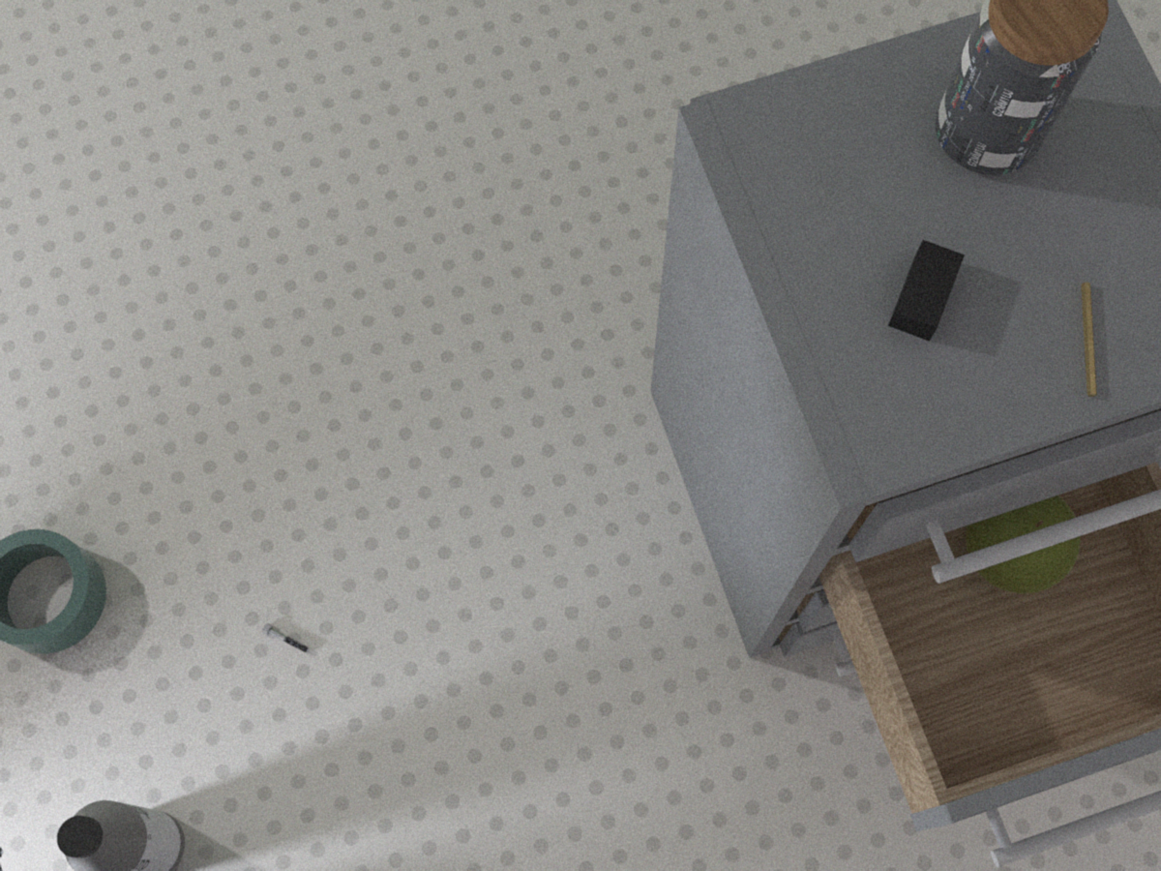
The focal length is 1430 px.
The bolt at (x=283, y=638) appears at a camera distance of 127 centimetres.
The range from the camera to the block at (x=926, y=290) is 81 centimetres.
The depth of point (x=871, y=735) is 125 centimetres.
